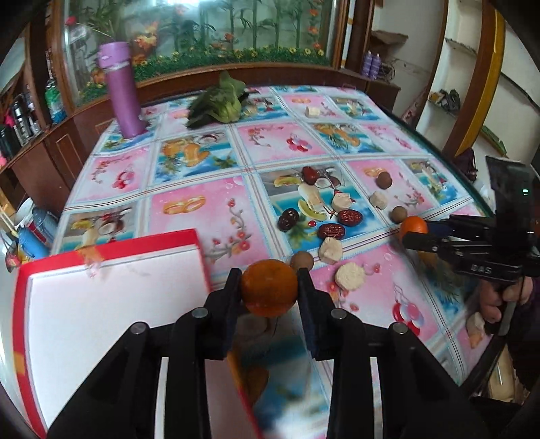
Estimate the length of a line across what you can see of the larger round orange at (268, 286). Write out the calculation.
Physical size: about 3.1 cm
Edge pixels: (267, 259), (271, 317)
Size in the image = sqrt((271 - 267)^2 + (317 - 259)^2) = 58 px
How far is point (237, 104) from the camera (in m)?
0.345
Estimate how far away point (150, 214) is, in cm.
22.2
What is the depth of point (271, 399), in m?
0.116
